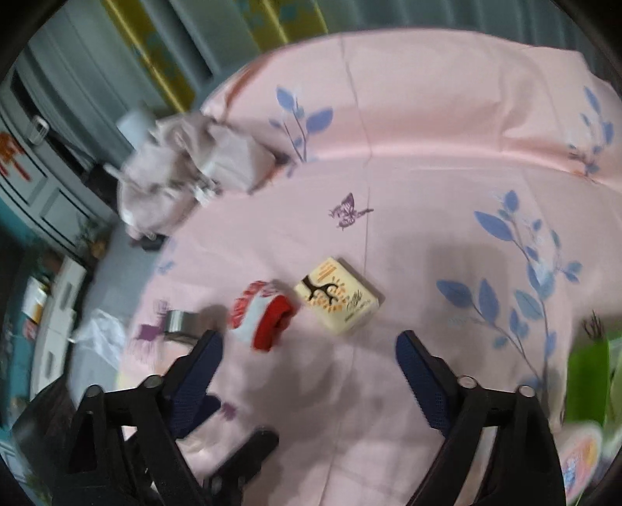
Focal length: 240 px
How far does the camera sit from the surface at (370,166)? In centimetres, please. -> 33.2 centimetres
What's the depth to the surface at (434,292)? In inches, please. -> 8.3 inches
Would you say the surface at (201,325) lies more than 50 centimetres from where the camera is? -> No
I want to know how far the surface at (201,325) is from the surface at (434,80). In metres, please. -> 0.460 metres
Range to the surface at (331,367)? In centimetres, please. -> 21.0 centimetres
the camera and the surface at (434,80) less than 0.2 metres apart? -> No
